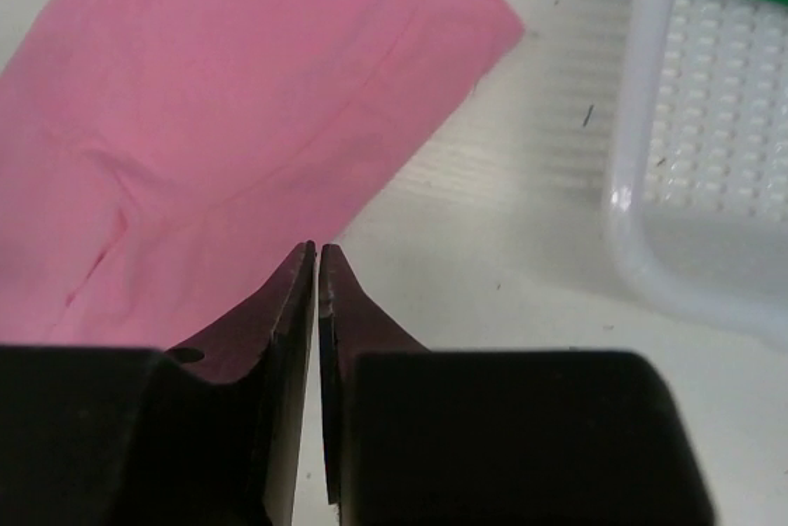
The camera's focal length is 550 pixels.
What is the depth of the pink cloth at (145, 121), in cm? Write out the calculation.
Actual size ≈ 21.8 cm
Edge pixels: (25, 38), (313, 239)
Apparent size = √((313 − 25)² + (239 − 38)²) = 351 px
Depth = focal length × actual size / apparent size = 550 × 21.8 / 351 = 34.2 cm
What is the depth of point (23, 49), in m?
0.336
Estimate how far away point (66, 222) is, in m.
0.340
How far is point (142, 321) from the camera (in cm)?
33.4
